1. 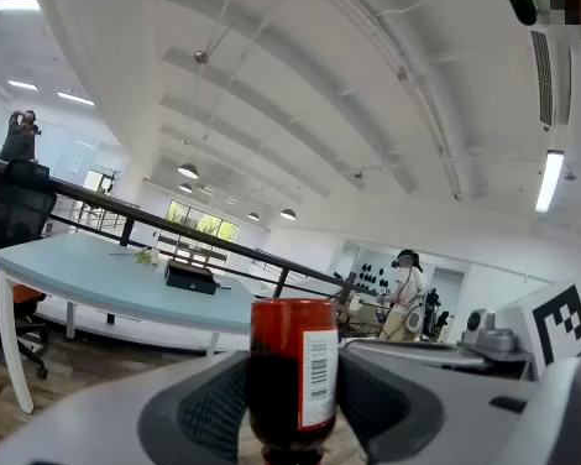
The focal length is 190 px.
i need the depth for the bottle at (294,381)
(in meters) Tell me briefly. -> About 0.07 meters.
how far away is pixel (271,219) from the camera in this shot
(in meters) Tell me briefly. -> About 7.41 meters.
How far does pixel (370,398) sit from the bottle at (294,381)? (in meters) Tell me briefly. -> approx 0.03 meters
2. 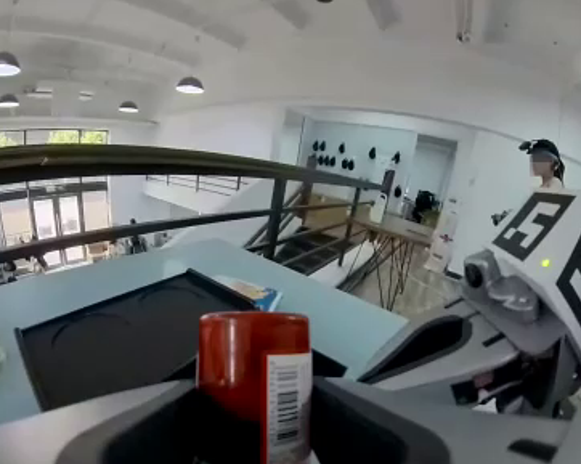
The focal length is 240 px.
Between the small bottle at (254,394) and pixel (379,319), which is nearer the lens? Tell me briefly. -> The small bottle at (254,394) is closer.
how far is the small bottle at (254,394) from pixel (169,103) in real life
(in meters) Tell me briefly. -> Estimated: 6.75 meters.
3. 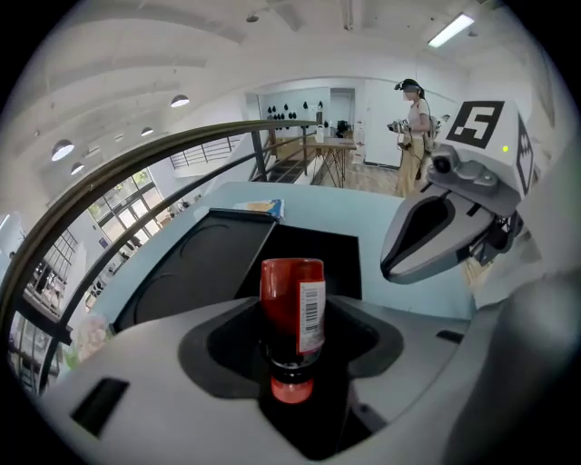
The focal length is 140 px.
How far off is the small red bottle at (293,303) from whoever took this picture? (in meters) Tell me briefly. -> The small red bottle at (293,303) sits about 0.08 meters away.
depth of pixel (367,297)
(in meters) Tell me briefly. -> The depth is 0.17 meters.
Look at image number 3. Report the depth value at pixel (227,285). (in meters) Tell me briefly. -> That's 0.13 meters.
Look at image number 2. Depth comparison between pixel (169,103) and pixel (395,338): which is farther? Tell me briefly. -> Pixel (169,103), by depth.
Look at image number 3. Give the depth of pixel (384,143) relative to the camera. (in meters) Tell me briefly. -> It's roughly 3.02 meters from the lens.
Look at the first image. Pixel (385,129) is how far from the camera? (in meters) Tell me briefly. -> 3.04 meters.
